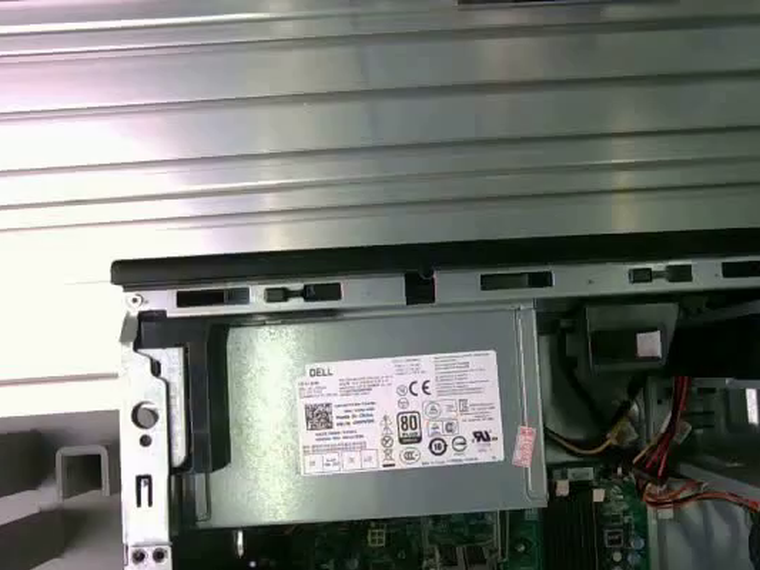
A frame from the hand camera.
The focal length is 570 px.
viewer distance to the grey holder block at pixel (x=84, y=469) (cm):
33.5
breadth of the grey box at pixel (x=260, y=490) (cm):
7.7
the grey box at pixel (x=260, y=490) size along longest axis (cm):
11.9
the grey box at pixel (x=260, y=490) camera depth (cm):
21.3
